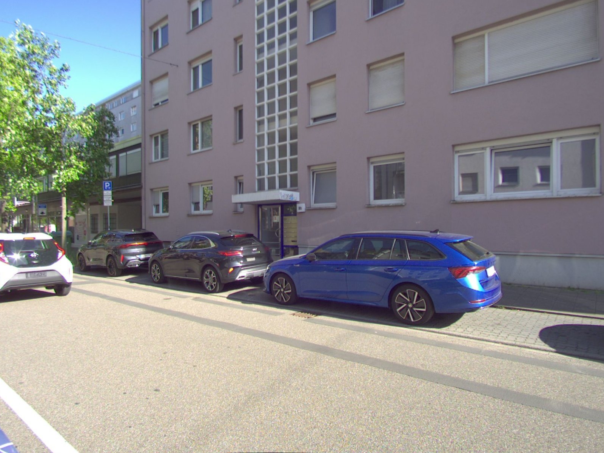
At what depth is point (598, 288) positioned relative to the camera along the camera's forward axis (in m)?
8.33

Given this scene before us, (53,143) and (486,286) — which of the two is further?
(53,143)

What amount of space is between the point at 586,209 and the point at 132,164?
931 inches

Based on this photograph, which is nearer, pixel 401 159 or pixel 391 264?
pixel 391 264

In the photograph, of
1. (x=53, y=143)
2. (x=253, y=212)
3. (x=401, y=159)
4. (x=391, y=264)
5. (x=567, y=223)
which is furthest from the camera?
(x=53, y=143)

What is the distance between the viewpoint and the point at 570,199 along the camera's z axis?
337 inches

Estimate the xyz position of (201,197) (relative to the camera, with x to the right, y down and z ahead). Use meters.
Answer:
(-4.58, -1.28, 16.77)

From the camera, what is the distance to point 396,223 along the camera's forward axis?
10926 mm

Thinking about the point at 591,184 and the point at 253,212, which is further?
the point at 253,212

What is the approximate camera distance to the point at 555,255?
877 cm

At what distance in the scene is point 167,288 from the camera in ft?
33.6

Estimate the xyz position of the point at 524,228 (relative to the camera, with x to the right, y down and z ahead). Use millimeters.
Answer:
(5083, 35, 9087)

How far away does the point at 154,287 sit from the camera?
1057 centimetres

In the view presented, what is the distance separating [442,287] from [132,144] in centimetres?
2334

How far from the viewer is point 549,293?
26.7 feet

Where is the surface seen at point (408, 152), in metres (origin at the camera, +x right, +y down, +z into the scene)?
(2.92, -2.00, 10.71)

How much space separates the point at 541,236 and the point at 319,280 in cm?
536

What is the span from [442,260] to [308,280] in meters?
2.51

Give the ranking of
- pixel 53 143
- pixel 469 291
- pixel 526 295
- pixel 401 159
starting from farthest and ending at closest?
1. pixel 53 143
2. pixel 401 159
3. pixel 526 295
4. pixel 469 291

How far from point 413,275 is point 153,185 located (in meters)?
16.0

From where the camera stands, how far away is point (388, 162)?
11.4m

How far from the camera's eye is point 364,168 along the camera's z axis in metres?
11.5

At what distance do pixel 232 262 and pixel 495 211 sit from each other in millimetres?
6432
